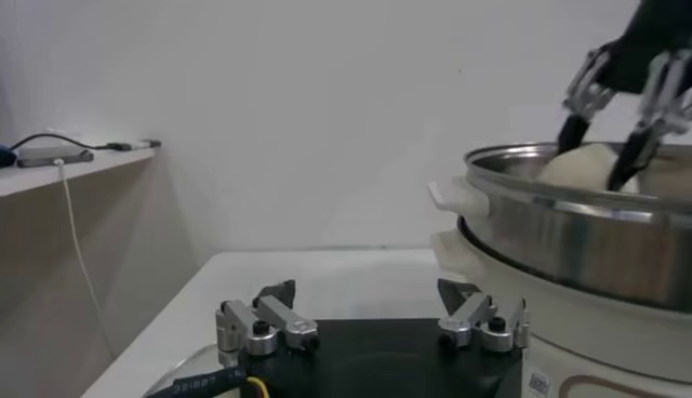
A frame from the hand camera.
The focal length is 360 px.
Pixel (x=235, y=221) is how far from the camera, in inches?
Its depth is about 27.2 inches.
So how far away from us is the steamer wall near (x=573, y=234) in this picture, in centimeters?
24.4 centimeters from the camera.
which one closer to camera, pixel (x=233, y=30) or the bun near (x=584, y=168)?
I'd say the bun near (x=584, y=168).
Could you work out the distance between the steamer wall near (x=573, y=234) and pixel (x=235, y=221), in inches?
Around 23.1 inches, point to point.
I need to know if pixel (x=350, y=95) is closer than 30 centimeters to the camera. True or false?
False
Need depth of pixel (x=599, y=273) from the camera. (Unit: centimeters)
Looks like 23.9 centimeters.
